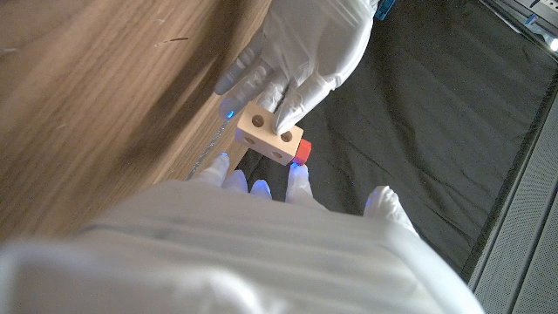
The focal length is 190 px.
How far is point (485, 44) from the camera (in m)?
0.738
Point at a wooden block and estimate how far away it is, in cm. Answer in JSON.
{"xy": [275, 146], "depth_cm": 18.5}
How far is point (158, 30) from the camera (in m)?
0.164
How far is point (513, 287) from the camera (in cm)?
107.0
